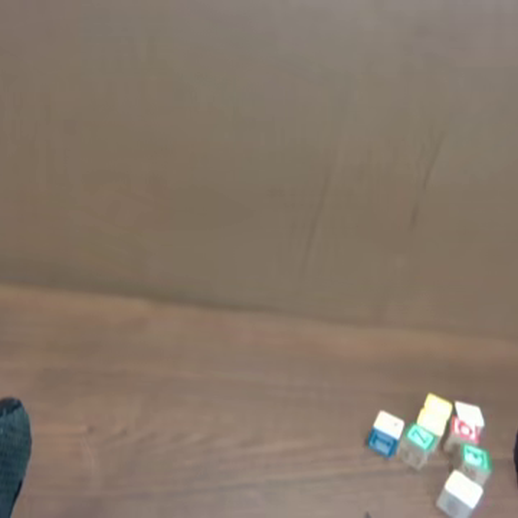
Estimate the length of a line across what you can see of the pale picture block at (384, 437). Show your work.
Real size ≈ 4.3 cm
Opposite edges: (379, 452), (393, 416)
Size in the image = √((393 - 379)² + (452 - 416)²) = 39 px
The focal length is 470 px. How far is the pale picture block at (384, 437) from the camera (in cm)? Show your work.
Distance = focal length · real size / size in the image = 470 · 4.3 / 39 = 51.8 cm
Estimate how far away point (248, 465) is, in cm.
47.6
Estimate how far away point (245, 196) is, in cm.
65.6
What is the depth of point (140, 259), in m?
0.692
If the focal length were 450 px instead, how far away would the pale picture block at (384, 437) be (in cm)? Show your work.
Distance = focal length · real size / size in the image = 450 · 4.3 / 39 = 49.6 cm
